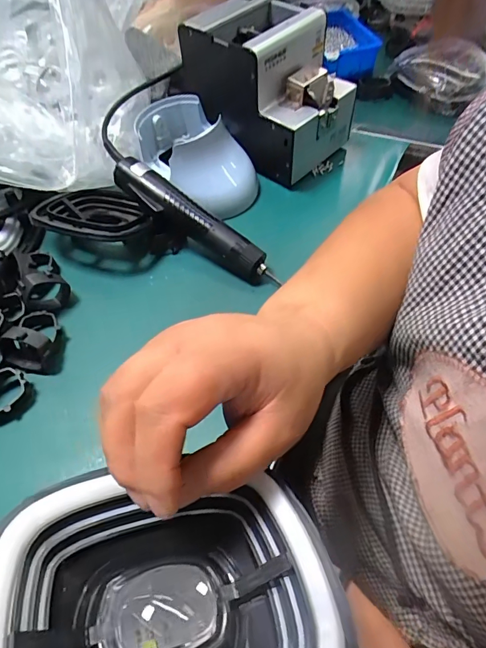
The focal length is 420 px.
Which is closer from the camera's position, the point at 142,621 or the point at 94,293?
the point at 142,621

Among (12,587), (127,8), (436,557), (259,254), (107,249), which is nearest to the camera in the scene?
(12,587)

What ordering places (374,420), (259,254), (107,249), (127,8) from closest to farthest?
(374,420) → (259,254) → (107,249) → (127,8)

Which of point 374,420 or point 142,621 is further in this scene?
point 374,420

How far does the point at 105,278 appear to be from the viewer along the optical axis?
477mm

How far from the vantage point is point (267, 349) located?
17.7 centimetres

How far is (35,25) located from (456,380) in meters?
0.641

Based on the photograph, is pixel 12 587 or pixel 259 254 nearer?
pixel 12 587

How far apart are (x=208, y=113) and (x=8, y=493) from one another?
49.5cm

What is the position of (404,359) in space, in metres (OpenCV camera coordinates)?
(0.114, 0.025, 0.295)

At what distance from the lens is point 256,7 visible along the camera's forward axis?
53.4cm

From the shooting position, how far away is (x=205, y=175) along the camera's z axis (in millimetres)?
509

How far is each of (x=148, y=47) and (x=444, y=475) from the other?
661 millimetres

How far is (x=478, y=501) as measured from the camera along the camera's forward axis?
0.223 meters

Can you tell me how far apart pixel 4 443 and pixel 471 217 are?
40.6 cm

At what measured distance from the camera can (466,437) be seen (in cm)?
23.0

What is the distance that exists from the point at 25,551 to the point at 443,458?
8.86 inches

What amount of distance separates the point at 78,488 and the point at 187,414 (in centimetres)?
7.5

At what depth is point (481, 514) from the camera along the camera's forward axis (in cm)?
22.1

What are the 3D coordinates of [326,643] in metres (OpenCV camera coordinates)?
(0.031, 0.119, 0.151)

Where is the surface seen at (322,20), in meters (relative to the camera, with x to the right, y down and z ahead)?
(0.094, -0.356, 0.502)

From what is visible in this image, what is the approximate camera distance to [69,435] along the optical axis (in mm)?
372

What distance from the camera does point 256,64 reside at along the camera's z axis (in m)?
0.463
